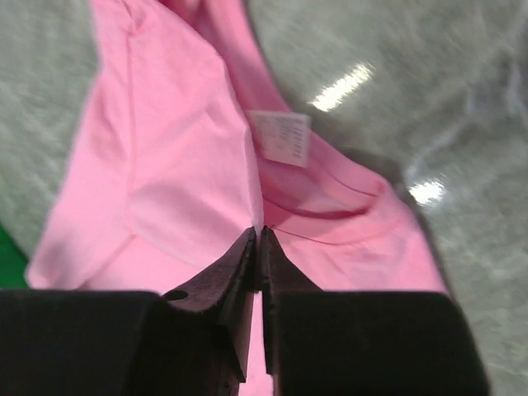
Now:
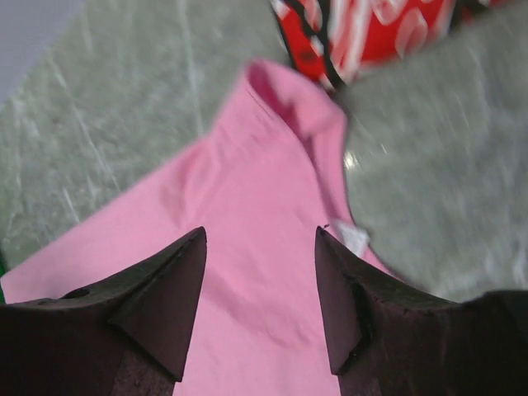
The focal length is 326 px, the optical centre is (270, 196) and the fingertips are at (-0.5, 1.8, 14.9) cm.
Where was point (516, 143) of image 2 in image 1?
out of view
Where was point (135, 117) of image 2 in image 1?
[48, 68]
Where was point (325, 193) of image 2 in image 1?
[238, 72]
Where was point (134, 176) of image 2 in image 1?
[72, 137]
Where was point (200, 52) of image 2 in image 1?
out of view
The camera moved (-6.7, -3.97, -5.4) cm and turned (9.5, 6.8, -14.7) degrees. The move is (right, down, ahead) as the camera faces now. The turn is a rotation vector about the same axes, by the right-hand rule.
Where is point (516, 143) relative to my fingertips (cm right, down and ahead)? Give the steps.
Same point in image 1: out of view, so can't triangulate
Depth by eye ≈ 19.2 cm
Right of the camera ≈ 14.7 cm
Down from the camera ≈ -3.2 cm
Offset = (right, down, depth) - fingertips = (14.7, -3.2, 19.2) - (-0.5, 1.8, 14.9) = (15.2, -5.0, 4.3) cm
If I closed now, would that point be between the fingertips? no
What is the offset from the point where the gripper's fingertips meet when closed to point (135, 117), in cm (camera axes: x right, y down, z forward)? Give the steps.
Same point in image 1: (48, 68)
Lens distortion: small
Without the rotation = (48, 68) rotated by (-9.5, -6.8, 14.7) degrees = (39, 62)
Shift in x = 39 - 135 = -96 px
Pixels from centre = 39 - 270 = -231 px
Depth = (focal length × move right - pixels from centre × move ahead) / shift = (326 × (-6.7) - (-231) × (-5.4)) / (-96) = (-2184.2 - 1247.4) / (-96) = -3431.6 / (-96) = 35.7 cm
Right of the camera ≈ -14.9 cm
Down from the camera ≈ -8.8 cm
Offset = (right, down, depth) - fingertips = (-14.9, -8.8, 35.7) - (-0.5, 1.8, 14.9) = (-14.4, -10.6, 20.8) cm
If I closed now, would that point be between the fingertips? no
